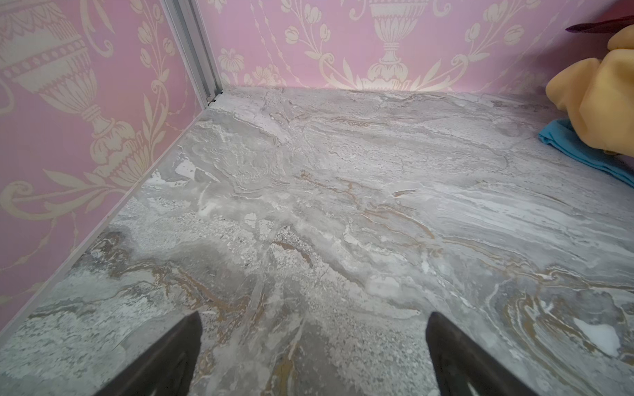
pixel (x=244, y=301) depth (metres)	0.17
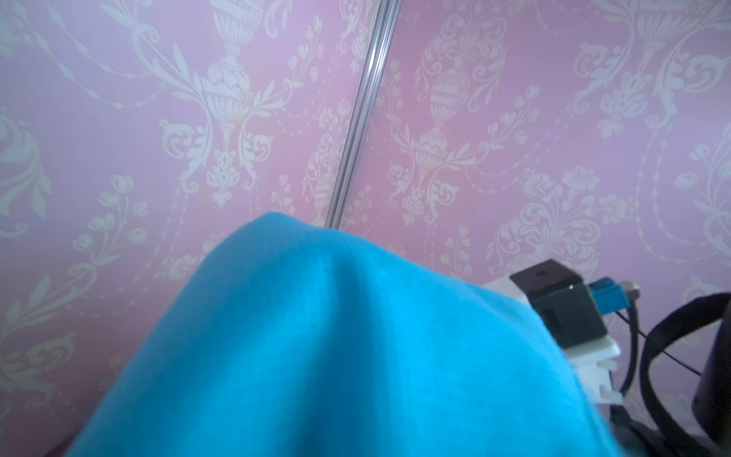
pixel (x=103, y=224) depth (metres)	0.33
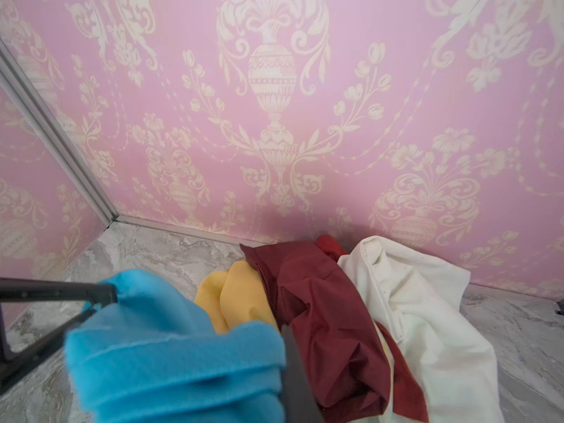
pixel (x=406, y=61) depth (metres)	0.32
